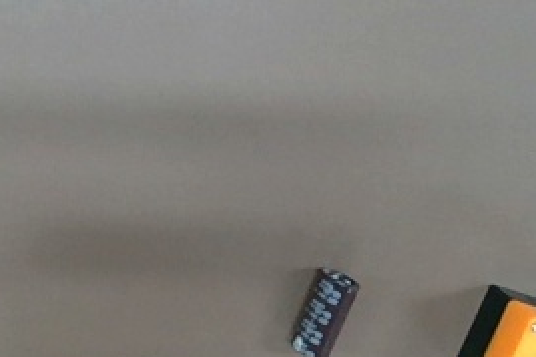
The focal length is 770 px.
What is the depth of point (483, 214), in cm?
56.9
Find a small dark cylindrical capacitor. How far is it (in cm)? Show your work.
Pixel: (331, 290)
Edge pixels: (305, 355), (340, 273)
Apparent size = sqrt((340 - 305)^2 + (355 - 273)^2) = 89 px
True size: about 6.6 cm
Distance = focal length * true size / apparent size = 770 * 6.6 / 89 = 57.1 cm
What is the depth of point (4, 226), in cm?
55.7
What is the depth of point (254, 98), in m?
0.543
